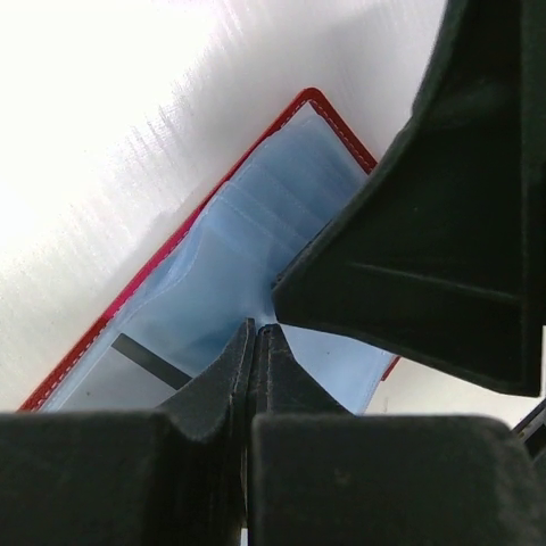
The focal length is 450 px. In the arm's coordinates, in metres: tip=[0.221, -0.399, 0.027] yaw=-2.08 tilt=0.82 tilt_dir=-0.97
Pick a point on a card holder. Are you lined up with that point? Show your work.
Card holder: at (300, 175)
Going straight down, the gripper lands at: (253, 327)
Gap right in the picture: about 0.016 m
Gap up in the picture: about 0.052 m
Picture right, in the arm's axes = (cos(yaw), sin(yaw)) = (cos(-2.08), sin(-2.08)) = (-0.487, -0.873)
Picture up, in the arm's axes = (-sin(yaw), cos(yaw)) = (0.873, -0.487)
Move = gap right * picture right + gap up * picture up = 0.016 * (-0.487, -0.873) + 0.052 * (0.873, -0.487) = (0.038, -0.039) m
Target = tip + move = (0.221, -0.399) + (0.038, -0.039) = (0.259, -0.438) m
Length of the move = sqrt(0.038^2 + (-0.039)^2) = 0.054 m
Lined up (within 0.02 m)? 0.054 >= 0.02, so no
